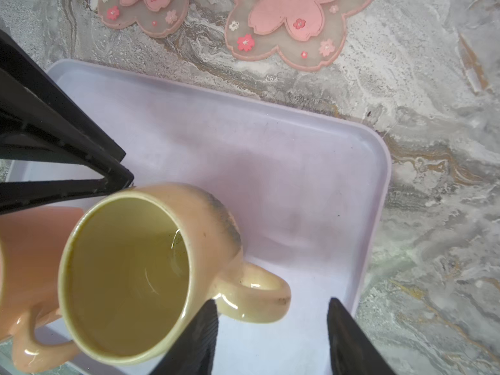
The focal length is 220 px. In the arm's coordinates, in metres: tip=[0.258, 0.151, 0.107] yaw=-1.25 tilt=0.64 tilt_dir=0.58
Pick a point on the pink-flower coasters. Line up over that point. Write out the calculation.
Pink-flower coasters: pixel (289, 30)
Spot straight below the gripper: (275, 295)
Error right in the image ≈ 0.005 m
Error up in the image ≈ 0.208 m
Image right, in the arm's axes = (cos(yaw), sin(yaw)) = (cos(-1.25), sin(-1.25)) = (0.315, -0.949)
Image up, in the arm's axes = (-sin(yaw), cos(yaw)) = (0.949, 0.315)
Move = error right × image right + error up × image up = 0.005 × (0.315, -0.949) + 0.208 × (0.949, 0.315) = (0.199, 0.061) m
Goal = tip + move = (0.258, 0.151) + (0.199, 0.061) = (0.457, 0.212) m
Length of the move = √(0.199² + 0.061²) = 0.208 m
Lined up before moving (within 0.02 m)? 0.208 ≥ 0.02, so no
